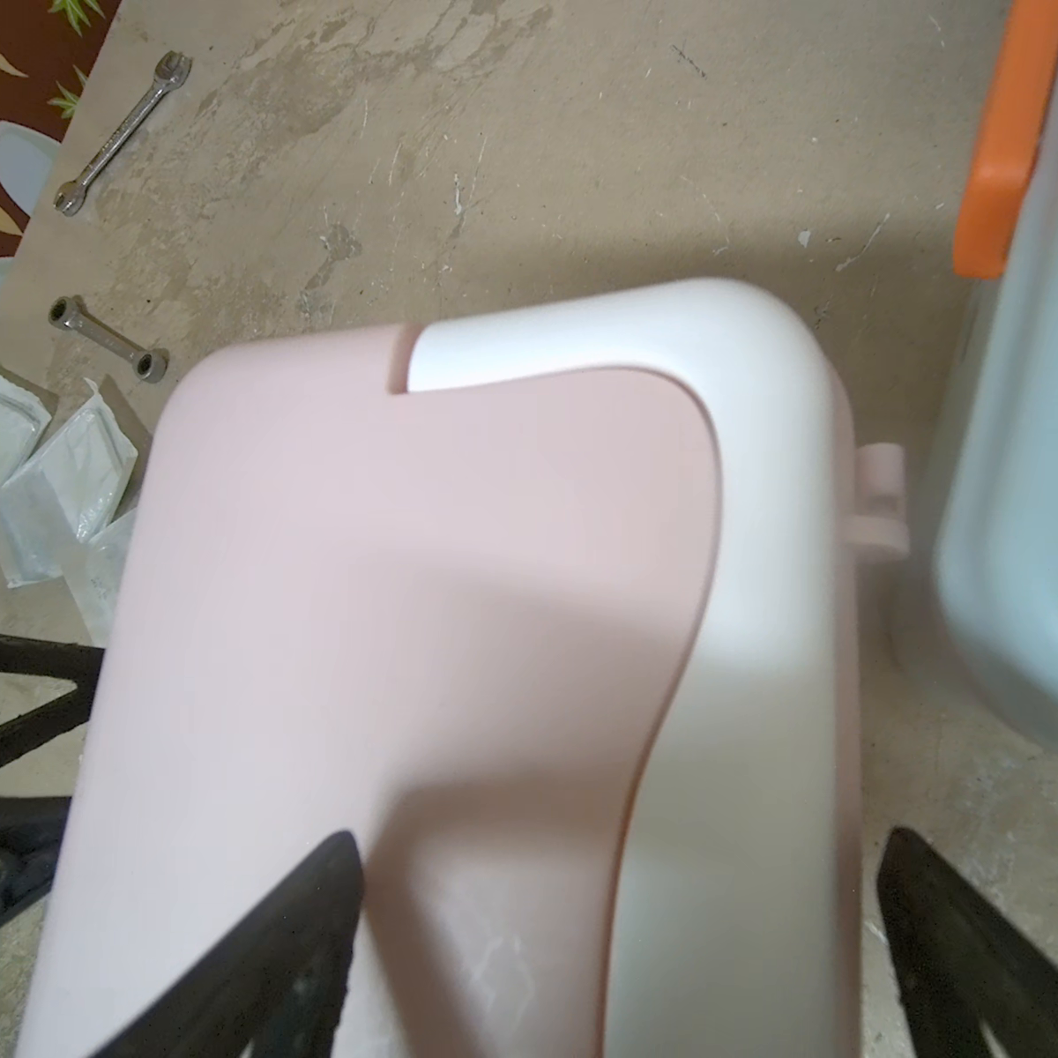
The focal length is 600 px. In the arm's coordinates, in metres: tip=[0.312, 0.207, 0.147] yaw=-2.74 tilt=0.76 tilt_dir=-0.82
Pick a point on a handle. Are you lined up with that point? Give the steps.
Handle: pixel (745, 548)
Where the gripper would land if lowered vertically: (620, 866)
Gap right in the image ≈ 0.022 m
Gap up in the image ≈ 0.045 m
Image right, in the arm's axes = (cos(yaw), sin(yaw)) = (cos(-2.74), sin(-2.74)) = (-0.920, -0.391)
Image up, in the arm's axes = (-sin(yaw), cos(yaw)) = (0.391, -0.920)
Move = gap right * image right + gap up * image up = 0.022 * (-0.920, -0.391) + 0.045 * (0.391, -0.920) = (-0.003, -0.050) m
Goal = tip + move = (0.312, 0.207) + (-0.003, -0.050) = (0.309, 0.157) m
Length of the move = sqrt((-0.003)^2 + (-0.050)^2) = 0.050 m
Lined up (within 0.02 m)? 0.050 >= 0.02, so no
